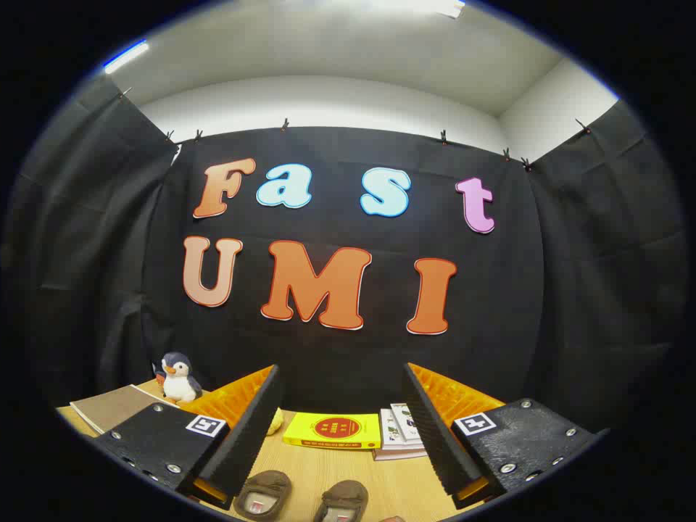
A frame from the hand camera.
Between the spot at (199, 135) and the spot at (341, 415), which is at greater depth?
=> The spot at (199, 135).
Find a yellow book and give the pixel. If something is missing from the image, reply n/a.
=> (333, 431)
From where this photo was taken, how far away is the plush penguin? If something is missing from the image, reply n/a.
=> Approximately 0.520m.
The spot at (468, 161) to the spot at (376, 244), how far?
=> Approximately 0.736m.
